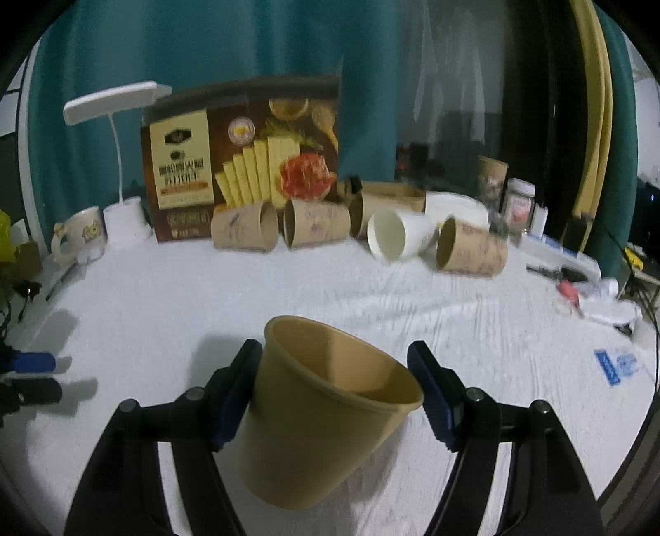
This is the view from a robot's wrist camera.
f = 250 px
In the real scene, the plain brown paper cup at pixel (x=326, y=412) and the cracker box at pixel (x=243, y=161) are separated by 37 centimeters, point to point.
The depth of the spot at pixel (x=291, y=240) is 37 centimeters.
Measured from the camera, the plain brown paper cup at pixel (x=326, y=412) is 7 centimeters away.
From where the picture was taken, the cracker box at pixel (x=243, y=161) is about 34 centimeters away.
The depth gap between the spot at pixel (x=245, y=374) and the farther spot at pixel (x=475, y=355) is 10 centimeters.
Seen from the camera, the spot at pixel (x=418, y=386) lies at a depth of 9 centimeters.
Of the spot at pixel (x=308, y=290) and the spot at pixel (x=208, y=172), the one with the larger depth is the spot at pixel (x=208, y=172).
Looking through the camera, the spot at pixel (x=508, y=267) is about 33 centimeters away.
